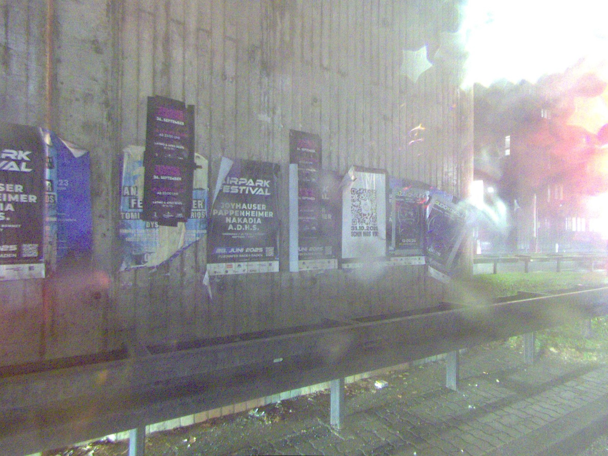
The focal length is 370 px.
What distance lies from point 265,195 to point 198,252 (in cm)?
68

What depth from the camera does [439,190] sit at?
395 centimetres

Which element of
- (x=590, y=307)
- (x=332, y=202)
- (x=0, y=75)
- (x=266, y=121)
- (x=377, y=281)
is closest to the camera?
(x=0, y=75)

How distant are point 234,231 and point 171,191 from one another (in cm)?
55

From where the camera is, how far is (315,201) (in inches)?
127

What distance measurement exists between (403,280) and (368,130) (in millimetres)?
1487

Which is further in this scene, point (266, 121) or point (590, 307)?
point (590, 307)

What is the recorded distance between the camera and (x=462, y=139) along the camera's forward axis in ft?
14.6

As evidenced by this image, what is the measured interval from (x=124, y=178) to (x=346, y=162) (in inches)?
75.0

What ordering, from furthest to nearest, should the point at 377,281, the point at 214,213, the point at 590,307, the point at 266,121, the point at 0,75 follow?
the point at 590,307 > the point at 377,281 > the point at 266,121 > the point at 214,213 > the point at 0,75

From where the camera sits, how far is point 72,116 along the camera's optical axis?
7.34ft

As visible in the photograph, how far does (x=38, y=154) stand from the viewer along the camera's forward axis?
2.09 metres

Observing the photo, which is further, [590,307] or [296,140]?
[590,307]

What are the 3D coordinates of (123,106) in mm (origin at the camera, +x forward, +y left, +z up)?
(2344, 1149, 743)

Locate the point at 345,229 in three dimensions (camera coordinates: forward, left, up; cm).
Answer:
(341, -37, -1)

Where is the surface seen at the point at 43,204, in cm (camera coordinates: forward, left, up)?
(214, 154, 13)

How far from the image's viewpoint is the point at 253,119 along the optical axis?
290cm

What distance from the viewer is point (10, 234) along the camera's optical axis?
2013 millimetres

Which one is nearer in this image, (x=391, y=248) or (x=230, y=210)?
(x=230, y=210)

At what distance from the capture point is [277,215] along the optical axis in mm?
3030

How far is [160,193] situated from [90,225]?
0.47 m

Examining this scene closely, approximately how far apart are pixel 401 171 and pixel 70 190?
2.96m

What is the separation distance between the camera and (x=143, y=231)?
7.97 feet
